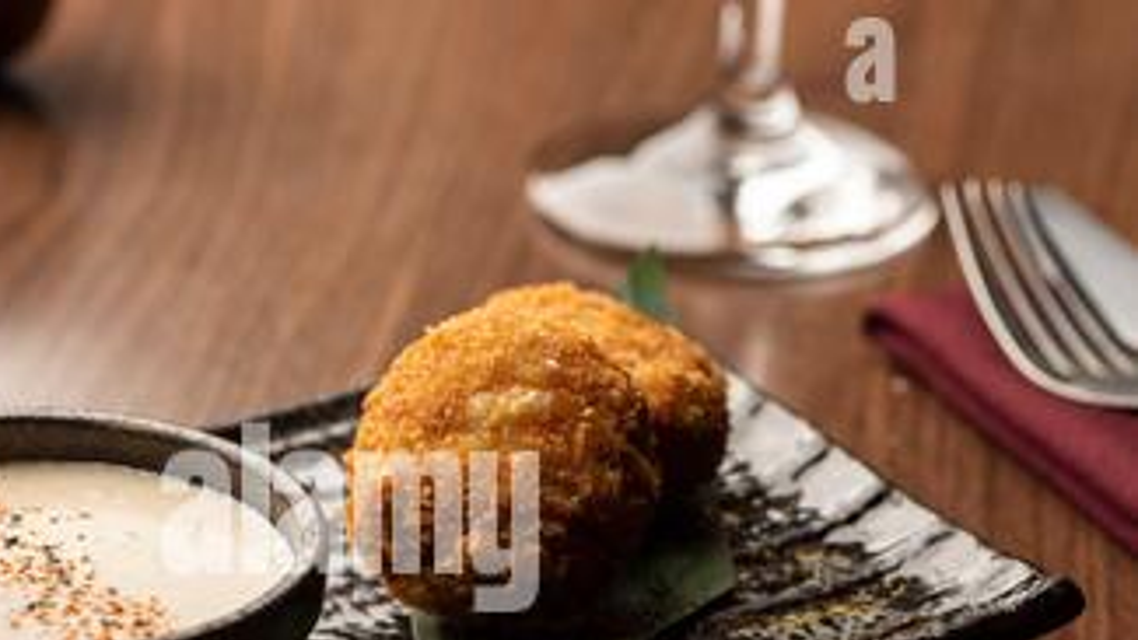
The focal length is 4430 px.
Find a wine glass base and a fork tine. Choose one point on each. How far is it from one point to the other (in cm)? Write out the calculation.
Wine glass base: at (744, 197), depth ≈ 92.4 cm
Fork tine: at (1034, 285), depth ≈ 83.8 cm
Difference in the image plane ≈ 5.3 cm
Depth difference = 92.4 - 83.8 = 8.6 cm
Total distance = sqrt(difference in the image plane^2 + depth difference^2) = sqrt(5.3^2 + 8.6^2) = 10.1 cm
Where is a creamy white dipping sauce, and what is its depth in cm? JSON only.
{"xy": [36, 557], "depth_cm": 67.7}
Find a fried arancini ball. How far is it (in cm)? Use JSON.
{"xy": [505, 421], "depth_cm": 70.0}
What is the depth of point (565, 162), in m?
0.951
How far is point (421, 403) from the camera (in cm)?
70.5
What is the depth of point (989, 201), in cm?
86.6
